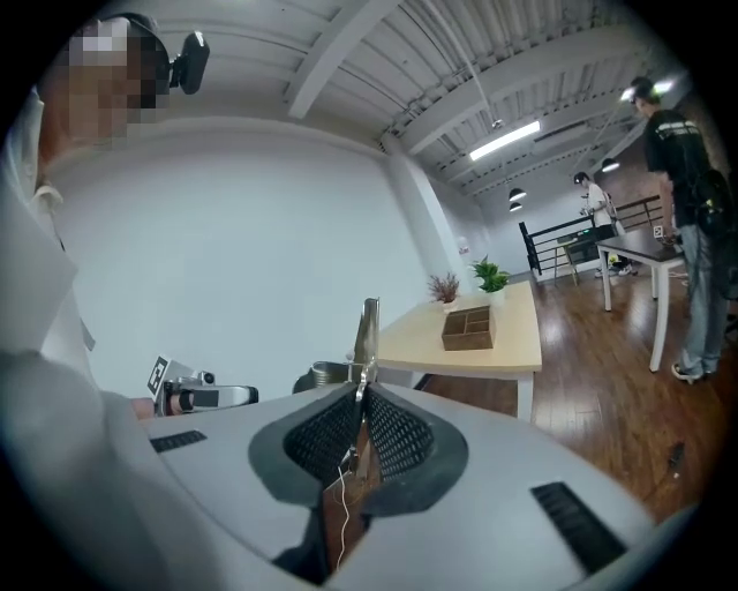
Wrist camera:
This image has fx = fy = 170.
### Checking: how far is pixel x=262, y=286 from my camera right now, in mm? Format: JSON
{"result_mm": 871}

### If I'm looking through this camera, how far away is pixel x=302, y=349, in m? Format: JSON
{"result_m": 0.950}

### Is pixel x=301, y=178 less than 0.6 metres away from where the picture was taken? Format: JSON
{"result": false}

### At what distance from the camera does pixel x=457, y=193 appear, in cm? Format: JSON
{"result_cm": 374.1}

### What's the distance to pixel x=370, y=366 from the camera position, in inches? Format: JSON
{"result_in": 4.8}

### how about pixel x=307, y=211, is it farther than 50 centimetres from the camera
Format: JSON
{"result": true}

